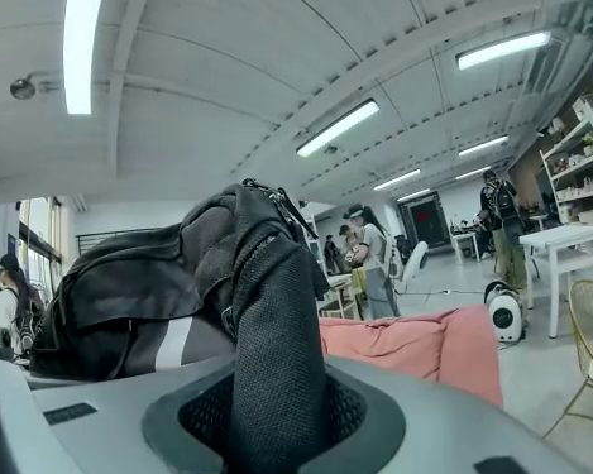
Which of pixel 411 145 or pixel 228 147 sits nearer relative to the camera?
pixel 228 147

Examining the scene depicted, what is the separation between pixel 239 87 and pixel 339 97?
102.5 centimetres

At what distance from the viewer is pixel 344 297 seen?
2329 mm

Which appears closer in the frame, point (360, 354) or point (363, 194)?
point (360, 354)

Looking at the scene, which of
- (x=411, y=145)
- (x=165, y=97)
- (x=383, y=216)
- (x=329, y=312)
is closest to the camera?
(x=165, y=97)

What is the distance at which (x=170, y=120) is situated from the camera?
1661 millimetres

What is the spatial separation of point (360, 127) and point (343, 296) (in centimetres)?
250.4

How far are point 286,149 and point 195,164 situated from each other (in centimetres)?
141.0

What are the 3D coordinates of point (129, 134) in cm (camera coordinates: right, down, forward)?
(-178.3, -119.2, 155.2)

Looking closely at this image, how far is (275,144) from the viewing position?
8.248 feet

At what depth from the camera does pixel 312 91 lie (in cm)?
190.1

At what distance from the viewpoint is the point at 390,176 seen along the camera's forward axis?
4.979 meters

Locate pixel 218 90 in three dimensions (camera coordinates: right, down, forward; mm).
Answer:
(-722, -1449, 1555)

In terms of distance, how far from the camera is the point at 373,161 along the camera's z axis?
3944 mm

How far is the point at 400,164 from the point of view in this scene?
4.347 meters

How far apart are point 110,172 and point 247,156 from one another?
6.258ft

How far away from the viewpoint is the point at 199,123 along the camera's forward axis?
6.156 feet

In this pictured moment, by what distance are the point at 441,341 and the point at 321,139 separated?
242.3 cm

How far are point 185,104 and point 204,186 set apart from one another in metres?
1.868

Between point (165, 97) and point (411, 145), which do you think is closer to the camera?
point (165, 97)

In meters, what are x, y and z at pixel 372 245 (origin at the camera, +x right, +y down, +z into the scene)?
(0.735, 0.076, 1.800)

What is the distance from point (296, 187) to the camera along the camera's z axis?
14.647ft

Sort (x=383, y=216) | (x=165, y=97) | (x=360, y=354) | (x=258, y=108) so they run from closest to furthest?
1. (x=360, y=354)
2. (x=165, y=97)
3. (x=258, y=108)
4. (x=383, y=216)
